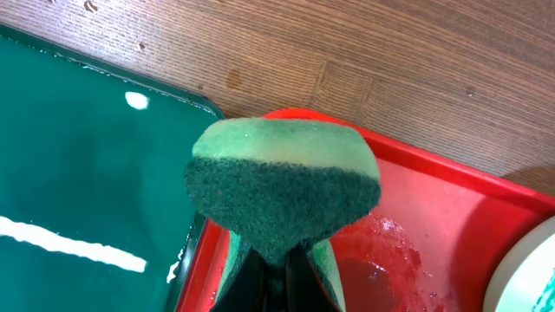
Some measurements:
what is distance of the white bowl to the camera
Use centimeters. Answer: 23.2 cm
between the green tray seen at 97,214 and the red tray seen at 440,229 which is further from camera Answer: the red tray
